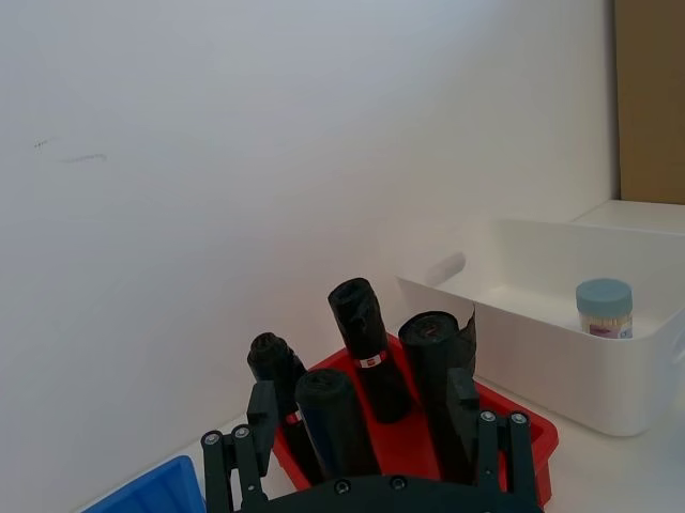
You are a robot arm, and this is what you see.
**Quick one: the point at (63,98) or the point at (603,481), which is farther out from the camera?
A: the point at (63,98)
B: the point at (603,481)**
A

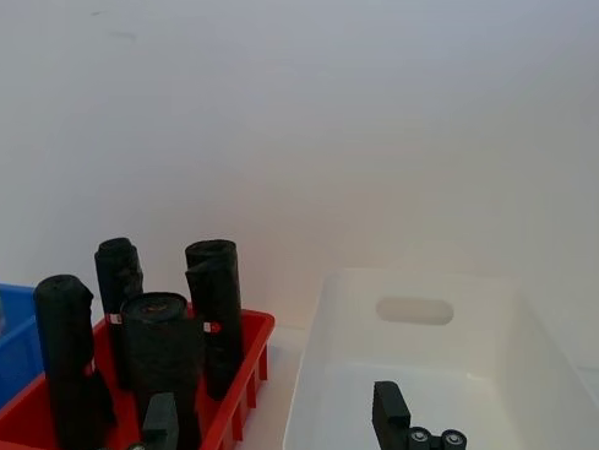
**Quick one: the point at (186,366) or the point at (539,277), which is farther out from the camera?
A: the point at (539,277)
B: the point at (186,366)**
A

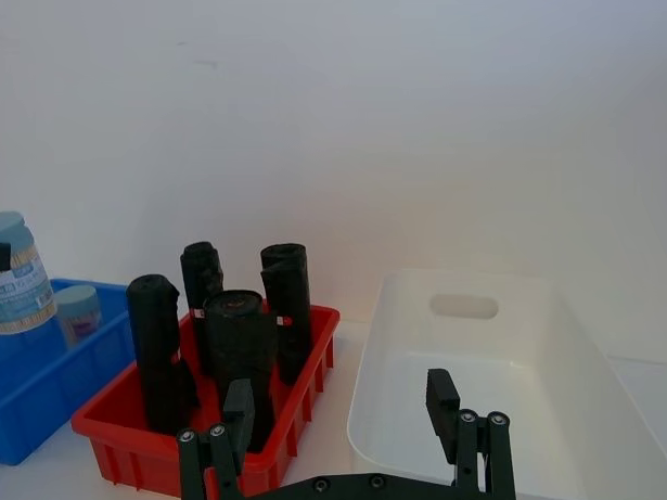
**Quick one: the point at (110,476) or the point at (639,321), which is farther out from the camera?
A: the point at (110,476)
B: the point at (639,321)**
B

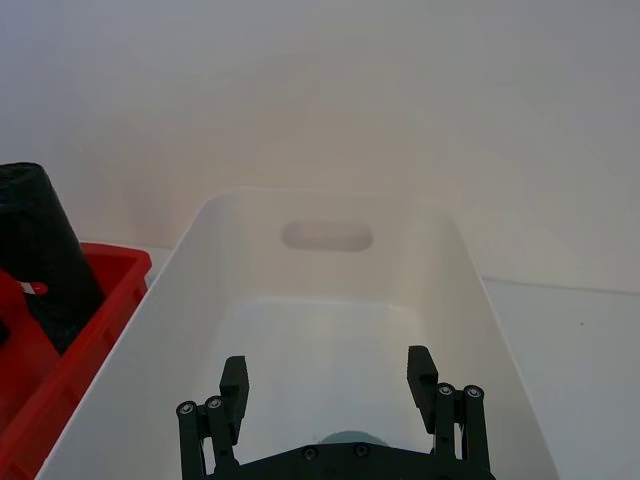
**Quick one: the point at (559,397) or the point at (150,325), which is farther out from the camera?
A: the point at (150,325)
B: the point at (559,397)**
B

